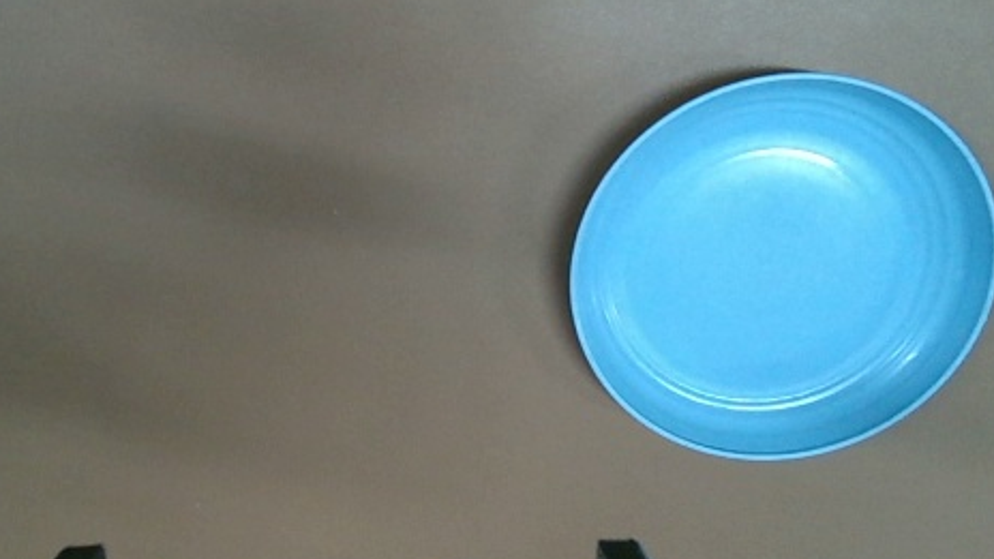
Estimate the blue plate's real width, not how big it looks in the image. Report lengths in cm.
19.6 centimeters
